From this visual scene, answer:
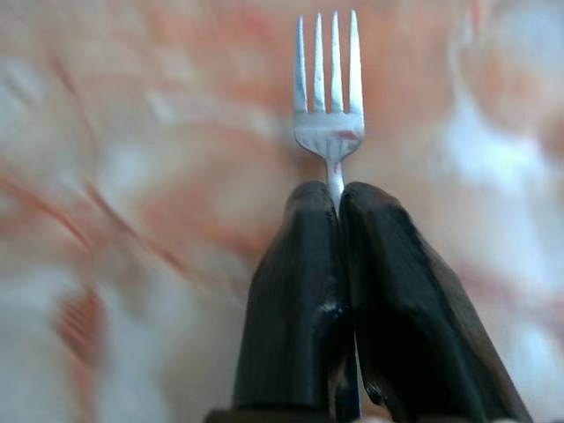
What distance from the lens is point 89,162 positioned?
123mm

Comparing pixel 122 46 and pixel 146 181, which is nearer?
pixel 146 181

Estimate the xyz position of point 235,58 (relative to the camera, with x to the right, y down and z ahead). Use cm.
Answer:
(-2.0, -6.5, 15.4)

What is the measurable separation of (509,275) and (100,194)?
13.2 cm

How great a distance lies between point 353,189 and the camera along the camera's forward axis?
0.324ft

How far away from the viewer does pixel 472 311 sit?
63mm

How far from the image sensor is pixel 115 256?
0.384ft

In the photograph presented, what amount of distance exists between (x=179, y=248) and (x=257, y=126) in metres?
0.052

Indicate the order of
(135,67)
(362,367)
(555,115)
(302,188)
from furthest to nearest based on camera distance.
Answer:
1. (135,67)
2. (555,115)
3. (302,188)
4. (362,367)

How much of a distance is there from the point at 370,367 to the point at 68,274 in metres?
0.100

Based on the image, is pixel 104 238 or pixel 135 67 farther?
pixel 135 67

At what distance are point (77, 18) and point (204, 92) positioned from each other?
110mm

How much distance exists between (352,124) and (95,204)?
0.310 ft

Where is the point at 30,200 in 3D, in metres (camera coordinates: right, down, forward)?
(-0.091, -0.002, 0.127)

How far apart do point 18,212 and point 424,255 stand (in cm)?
13.5

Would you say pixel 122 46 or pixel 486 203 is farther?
pixel 122 46

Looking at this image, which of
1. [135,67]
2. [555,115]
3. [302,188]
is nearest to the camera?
[302,188]

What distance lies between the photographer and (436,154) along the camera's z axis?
121 millimetres

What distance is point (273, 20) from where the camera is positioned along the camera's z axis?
0.167 m

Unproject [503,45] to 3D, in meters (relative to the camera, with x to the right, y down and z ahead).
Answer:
(0.094, -0.068, 0.149)

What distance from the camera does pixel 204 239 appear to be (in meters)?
0.116

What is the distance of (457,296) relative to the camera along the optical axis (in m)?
0.062

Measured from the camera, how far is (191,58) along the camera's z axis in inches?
6.27
